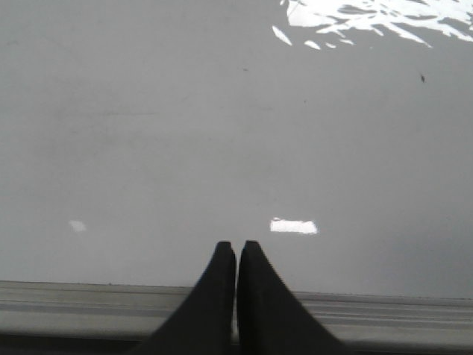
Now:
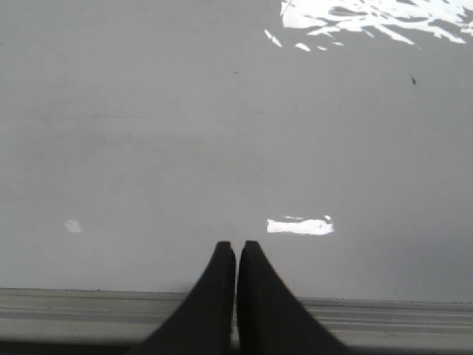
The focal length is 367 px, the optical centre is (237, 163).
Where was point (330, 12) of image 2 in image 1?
[339, 10]
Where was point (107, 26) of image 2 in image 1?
[117, 24]
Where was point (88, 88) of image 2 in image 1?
[99, 85]
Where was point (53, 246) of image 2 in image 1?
[64, 241]
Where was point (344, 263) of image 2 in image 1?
[352, 259]
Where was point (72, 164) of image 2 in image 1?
[83, 160]
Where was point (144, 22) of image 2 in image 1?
[154, 19]
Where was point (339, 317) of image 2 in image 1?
[348, 312]
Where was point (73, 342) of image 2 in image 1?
[85, 335]
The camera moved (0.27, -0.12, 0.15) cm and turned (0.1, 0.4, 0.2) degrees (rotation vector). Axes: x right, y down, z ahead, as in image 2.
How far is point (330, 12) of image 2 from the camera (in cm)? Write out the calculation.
In image 1: (339, 10)
Lens distortion: small
Corrected for the turn = (339, 10) rotated by (-0.1, -0.4, -0.2) degrees = (336, 11)
Shift in x = 336 - 330 = 6 px, too small to triangulate
Depth: about 16.2 cm
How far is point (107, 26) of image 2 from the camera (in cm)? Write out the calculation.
In image 1: (117, 24)
Lens distortion: small
Corrected for the turn = (117, 24) rotated by (-0.1, -0.4, -0.2) degrees = (114, 25)
Shift in x = 114 - 107 = 7 px, too small to triangulate
Depth: about 16.1 cm
